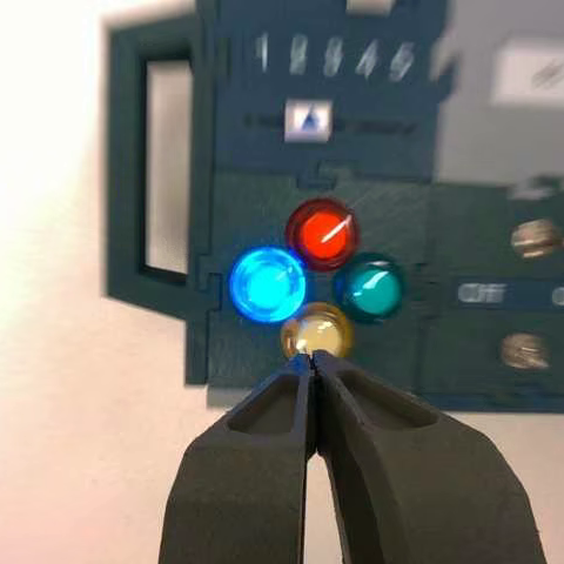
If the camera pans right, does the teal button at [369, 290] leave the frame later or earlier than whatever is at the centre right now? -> Later.
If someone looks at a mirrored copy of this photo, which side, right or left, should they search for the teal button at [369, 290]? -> Left.
